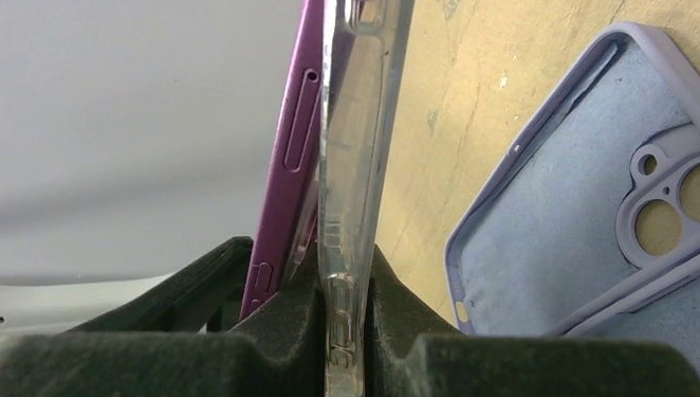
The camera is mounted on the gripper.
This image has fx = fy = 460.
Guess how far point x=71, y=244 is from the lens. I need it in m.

0.707 metres

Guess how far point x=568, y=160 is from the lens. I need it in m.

0.167 metres

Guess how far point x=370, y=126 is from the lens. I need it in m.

0.079 metres

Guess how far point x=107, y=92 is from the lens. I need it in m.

0.611 metres

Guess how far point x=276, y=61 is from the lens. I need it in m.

0.630 metres

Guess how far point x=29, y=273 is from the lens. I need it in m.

0.721 metres

